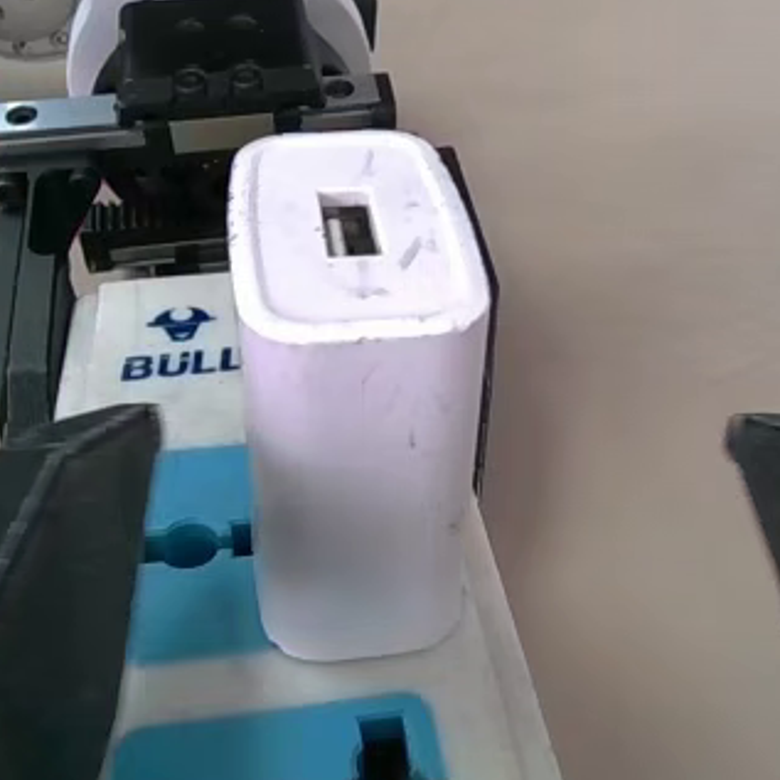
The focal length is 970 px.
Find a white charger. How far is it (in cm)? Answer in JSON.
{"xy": [362, 289], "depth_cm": 9.9}
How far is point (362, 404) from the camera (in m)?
0.097
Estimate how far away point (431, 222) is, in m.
0.107
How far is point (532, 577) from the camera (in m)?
0.162
